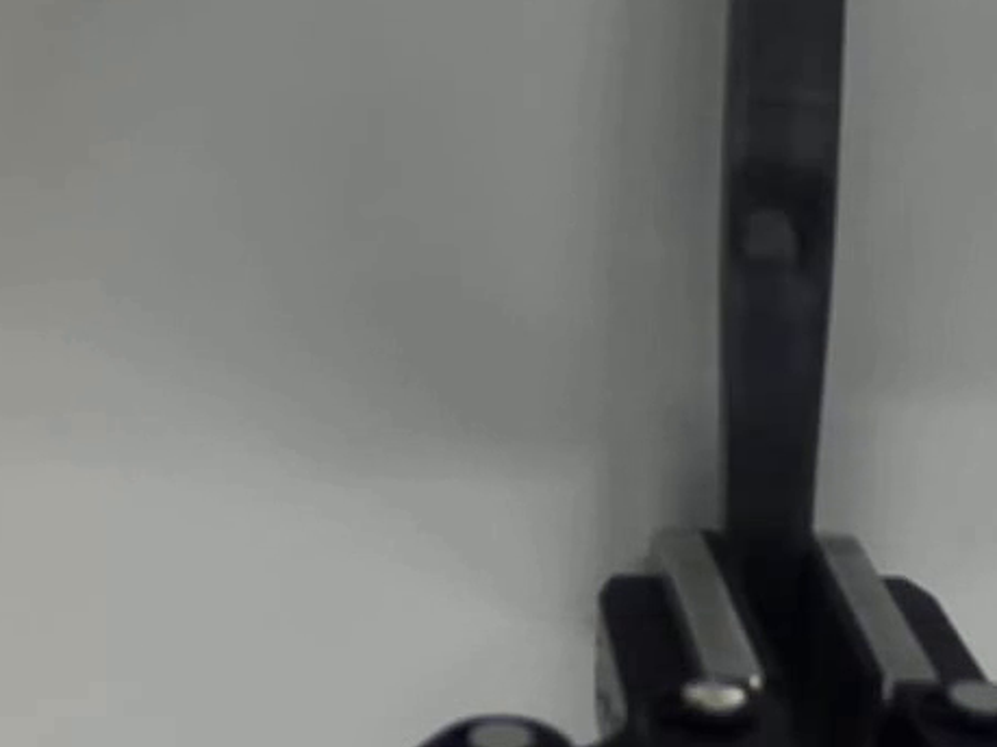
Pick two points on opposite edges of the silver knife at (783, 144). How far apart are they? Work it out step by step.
Real size ~ 1.2 cm
Edges: (721, 142), (838, 146)
Apparent size = sqrt((838 - 721)**2 + (146 - 142)**2) = 117 px
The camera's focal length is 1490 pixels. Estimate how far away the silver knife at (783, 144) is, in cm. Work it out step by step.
Distance from the camera = focal length * real size / apparent size = 1490 * 1.2 / 117 = 15.3 cm
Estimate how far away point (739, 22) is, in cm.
15.1
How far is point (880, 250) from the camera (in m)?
0.17
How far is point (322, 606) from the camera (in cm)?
16.3
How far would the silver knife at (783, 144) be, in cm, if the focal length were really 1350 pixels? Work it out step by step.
Distance from the camera = focal length * real size / apparent size = 1350 * 1.2 / 117 = 13.8 cm
